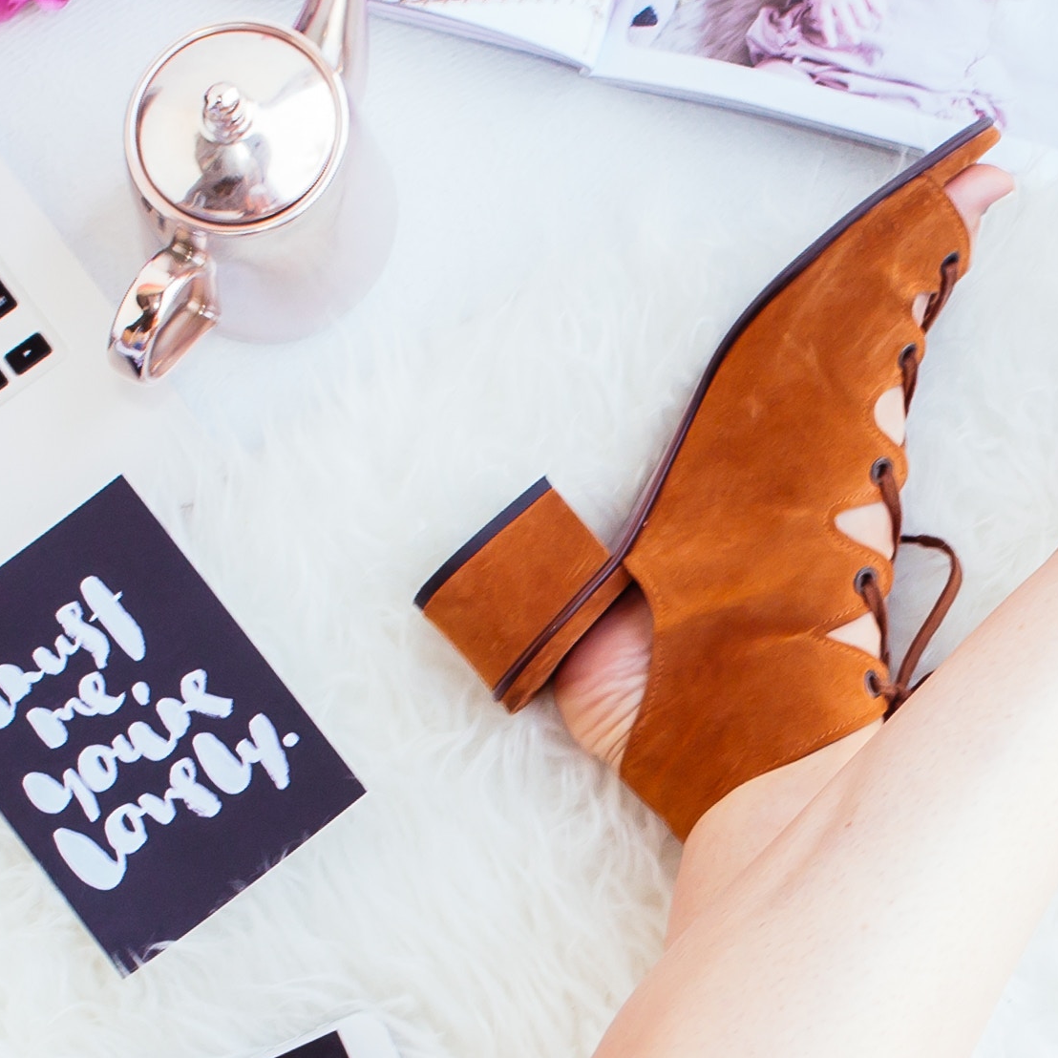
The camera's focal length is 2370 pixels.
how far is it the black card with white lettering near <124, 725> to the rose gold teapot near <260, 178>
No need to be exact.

About 8 inches.

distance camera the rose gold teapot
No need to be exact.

About 29 inches.

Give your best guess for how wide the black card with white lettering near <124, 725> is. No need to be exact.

About 4 inches.

